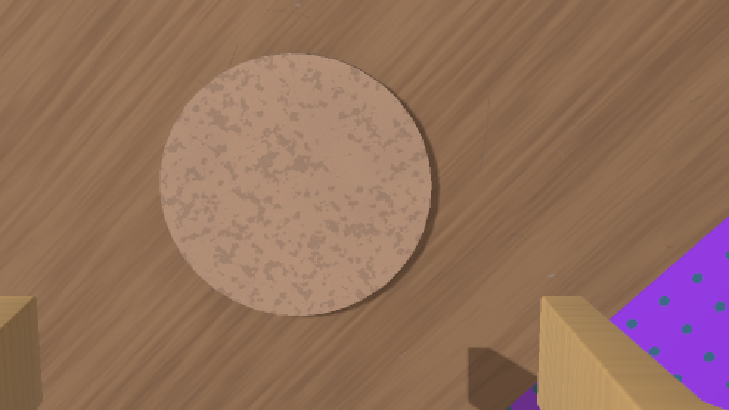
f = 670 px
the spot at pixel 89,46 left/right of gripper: left
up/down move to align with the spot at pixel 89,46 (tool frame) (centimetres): up by 5.3
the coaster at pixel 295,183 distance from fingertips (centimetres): 12.0
